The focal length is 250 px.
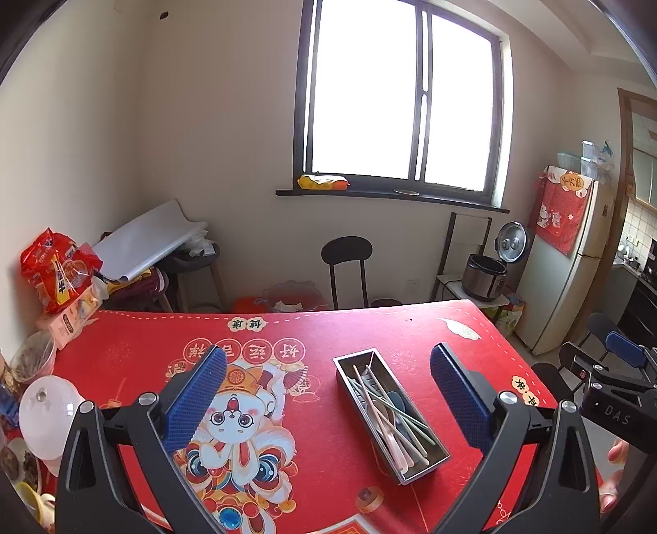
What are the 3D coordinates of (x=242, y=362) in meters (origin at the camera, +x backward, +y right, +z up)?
(-0.511, -0.183, -0.195)

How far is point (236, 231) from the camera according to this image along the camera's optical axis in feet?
4.123

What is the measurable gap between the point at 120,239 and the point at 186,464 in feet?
2.977

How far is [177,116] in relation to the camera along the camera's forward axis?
92.9 centimetres

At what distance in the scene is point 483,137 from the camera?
4.409ft

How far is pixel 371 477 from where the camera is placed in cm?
29.9

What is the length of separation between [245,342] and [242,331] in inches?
1.77

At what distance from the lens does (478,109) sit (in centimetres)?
123.7

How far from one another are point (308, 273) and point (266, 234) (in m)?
0.328

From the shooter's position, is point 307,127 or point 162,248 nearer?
point 162,248

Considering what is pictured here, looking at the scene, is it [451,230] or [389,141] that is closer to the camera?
[389,141]

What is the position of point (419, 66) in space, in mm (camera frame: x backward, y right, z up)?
(-1043, 552, 1218)

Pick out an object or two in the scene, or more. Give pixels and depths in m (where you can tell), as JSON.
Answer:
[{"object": "white lidded pot", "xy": [45, 411]}, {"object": "red tablecloth", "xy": [370, 333], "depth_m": 0.620}, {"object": "steel rectangular tray", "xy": [419, 460], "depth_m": 0.317}, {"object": "black chair", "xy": [347, 249], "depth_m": 1.117}]

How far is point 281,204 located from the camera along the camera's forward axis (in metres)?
1.234

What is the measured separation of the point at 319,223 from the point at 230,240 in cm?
48.4

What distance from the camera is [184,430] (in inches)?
2.70

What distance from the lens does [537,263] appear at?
1.400 meters
